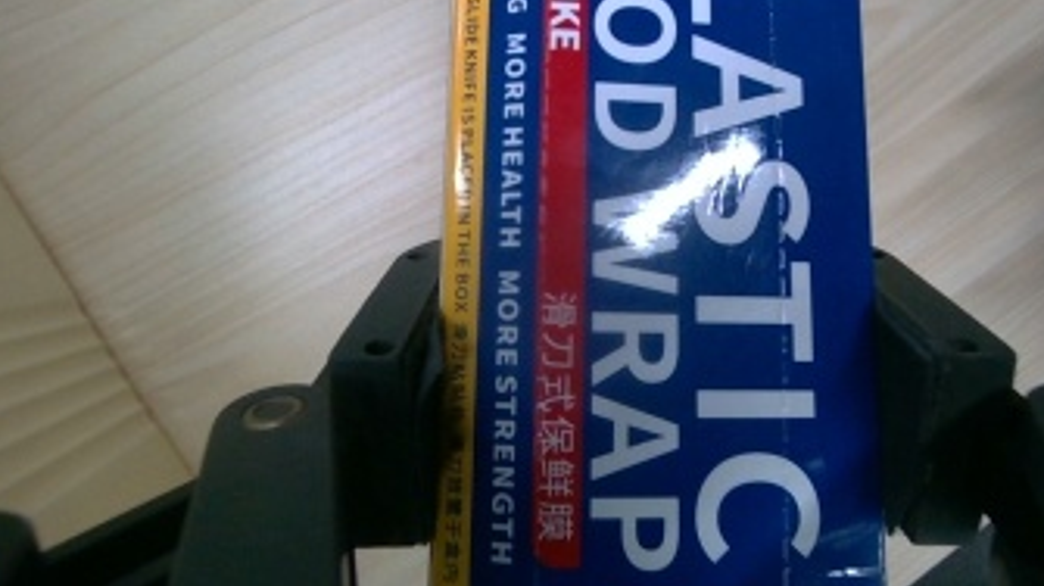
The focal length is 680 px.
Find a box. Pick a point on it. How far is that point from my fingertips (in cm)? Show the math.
Where the fingertips would meet: at (628, 288), depth: about 11.4 cm
Box: at (659, 481), depth: about 8.0 cm
Forward = object depth - fingertip depth = 8.0 - 11.4 = -3.4 cm
Right of the fingertips: about 0.1 cm
Down from the fingertips: about 2.1 cm
Total distance = sqrt(forward^2 + right^2 + down^2) = sqrt((-3.4)^2 + 0.1^2 + 2.1^2) = 4.0 cm
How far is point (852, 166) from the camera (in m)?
0.088
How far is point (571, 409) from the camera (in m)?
0.081
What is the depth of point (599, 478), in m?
0.079
